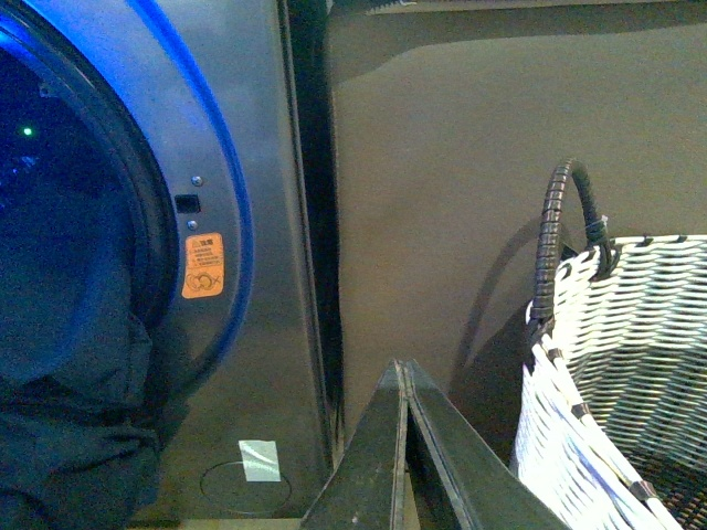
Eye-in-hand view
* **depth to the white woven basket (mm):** 445
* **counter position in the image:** no counter in view
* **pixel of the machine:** (265, 276)
